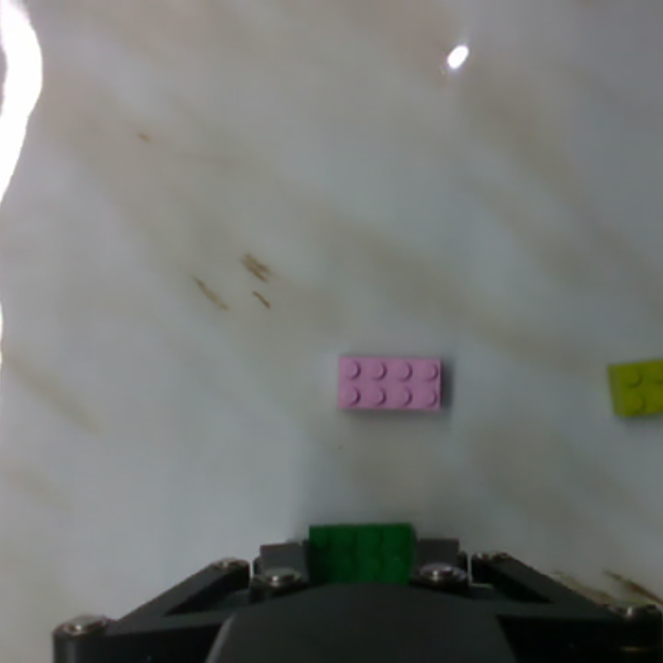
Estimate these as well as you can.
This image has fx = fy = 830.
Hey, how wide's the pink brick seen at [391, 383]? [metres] around 0.016 metres
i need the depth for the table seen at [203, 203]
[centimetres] around 26.6 centimetres
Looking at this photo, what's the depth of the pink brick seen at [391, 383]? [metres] around 0.257 metres
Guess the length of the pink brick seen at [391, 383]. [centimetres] around 3.2 centimetres
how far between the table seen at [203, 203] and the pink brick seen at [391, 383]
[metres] around 0.083 metres
